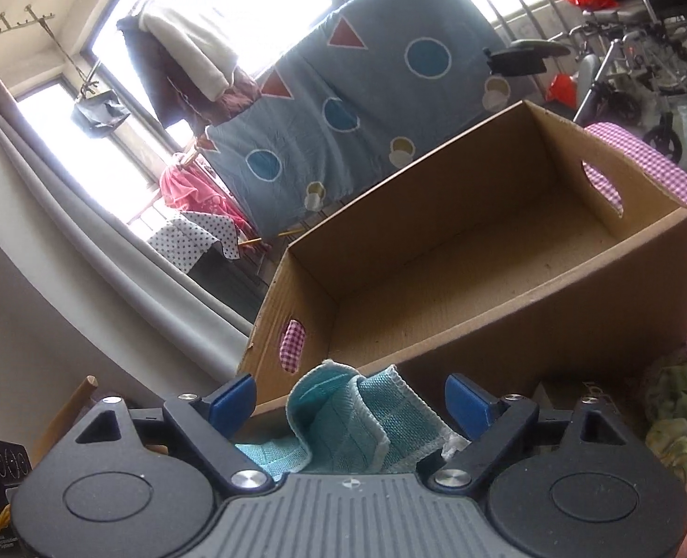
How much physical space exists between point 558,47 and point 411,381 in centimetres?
120.6

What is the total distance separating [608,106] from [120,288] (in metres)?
1.91

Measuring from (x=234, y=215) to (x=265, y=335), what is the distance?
1.81 meters

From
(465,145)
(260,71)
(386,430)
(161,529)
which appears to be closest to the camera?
(161,529)

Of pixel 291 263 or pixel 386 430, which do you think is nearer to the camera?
pixel 386 430

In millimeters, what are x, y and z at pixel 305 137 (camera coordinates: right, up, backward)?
(-195, 719, -1673)

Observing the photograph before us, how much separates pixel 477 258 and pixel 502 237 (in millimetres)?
38

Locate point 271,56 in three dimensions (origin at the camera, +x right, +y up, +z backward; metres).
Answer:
(-0.391, 1.200, -1.583)

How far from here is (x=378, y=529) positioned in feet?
0.15

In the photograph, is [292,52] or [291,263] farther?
[292,52]

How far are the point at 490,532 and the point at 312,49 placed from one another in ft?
5.70

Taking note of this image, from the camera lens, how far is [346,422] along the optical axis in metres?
0.17

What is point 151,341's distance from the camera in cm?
105.9

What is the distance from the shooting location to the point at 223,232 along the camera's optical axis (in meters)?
1.61

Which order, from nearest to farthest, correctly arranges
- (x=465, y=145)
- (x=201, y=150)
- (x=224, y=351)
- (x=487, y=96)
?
(x=465, y=145), (x=224, y=351), (x=487, y=96), (x=201, y=150)

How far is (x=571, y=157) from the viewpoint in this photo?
0.873 ft

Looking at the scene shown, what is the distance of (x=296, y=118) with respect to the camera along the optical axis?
1.61 meters

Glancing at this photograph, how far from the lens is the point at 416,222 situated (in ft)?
1.35

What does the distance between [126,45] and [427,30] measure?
1.24 m

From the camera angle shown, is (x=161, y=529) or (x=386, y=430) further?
(x=386, y=430)

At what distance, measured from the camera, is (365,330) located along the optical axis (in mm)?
410

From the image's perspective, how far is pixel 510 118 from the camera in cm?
31.9

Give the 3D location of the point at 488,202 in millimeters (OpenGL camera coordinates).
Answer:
(169, 92, -380)
